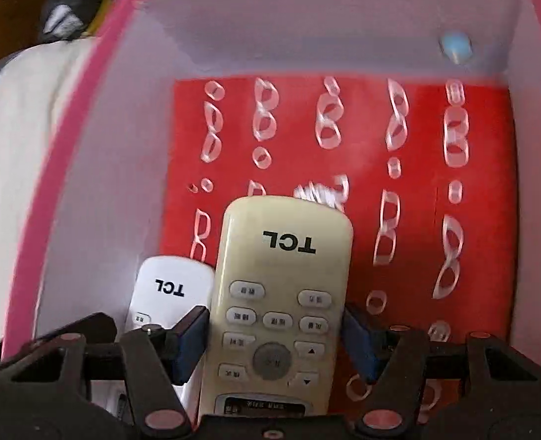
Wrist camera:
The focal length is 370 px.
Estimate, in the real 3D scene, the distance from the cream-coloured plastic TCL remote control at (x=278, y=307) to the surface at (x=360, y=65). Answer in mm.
about 140 millimeters
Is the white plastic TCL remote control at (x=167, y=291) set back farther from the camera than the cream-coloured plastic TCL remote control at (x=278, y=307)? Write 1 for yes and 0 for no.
1
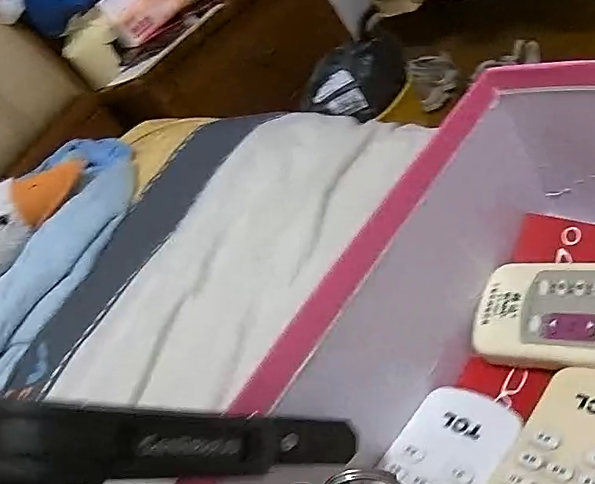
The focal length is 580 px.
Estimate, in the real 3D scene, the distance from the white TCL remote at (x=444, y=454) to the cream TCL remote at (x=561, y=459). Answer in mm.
about 53 millimeters
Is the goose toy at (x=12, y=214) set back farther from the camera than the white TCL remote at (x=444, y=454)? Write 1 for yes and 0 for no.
1
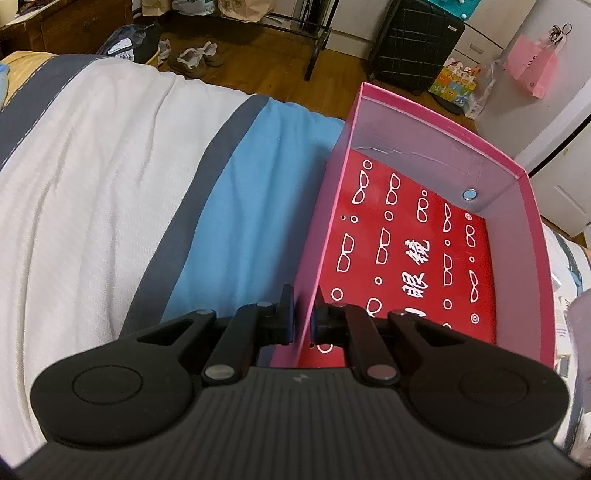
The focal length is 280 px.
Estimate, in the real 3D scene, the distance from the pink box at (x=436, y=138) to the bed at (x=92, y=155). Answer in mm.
about 348 millimeters
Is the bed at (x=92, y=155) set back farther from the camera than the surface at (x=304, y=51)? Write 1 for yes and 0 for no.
0
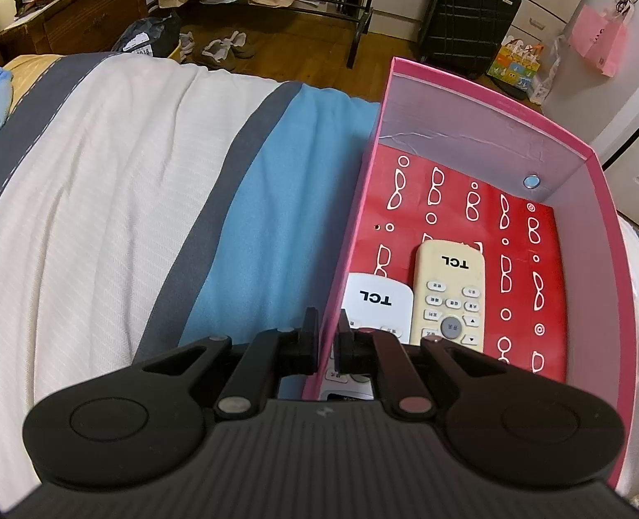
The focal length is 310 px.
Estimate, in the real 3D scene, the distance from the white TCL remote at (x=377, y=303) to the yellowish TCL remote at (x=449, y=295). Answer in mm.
about 54 millimeters
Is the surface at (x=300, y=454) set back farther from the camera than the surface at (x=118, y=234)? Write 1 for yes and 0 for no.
0
